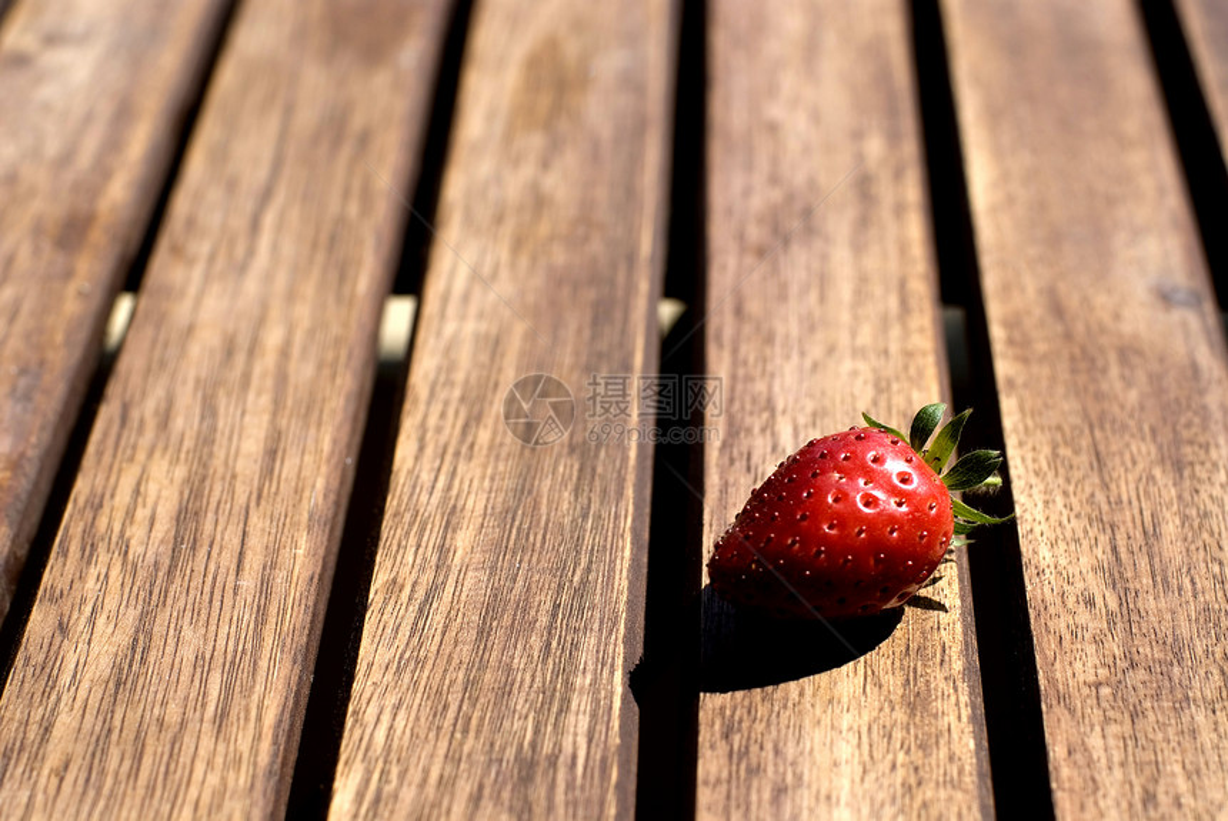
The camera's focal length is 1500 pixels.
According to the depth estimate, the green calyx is 20 centimeters from the camera.
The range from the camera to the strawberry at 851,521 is 19 centimeters.
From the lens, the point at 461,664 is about 19 centimeters away.
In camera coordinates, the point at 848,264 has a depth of 24 centimeters.
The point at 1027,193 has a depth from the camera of 25 centimeters.
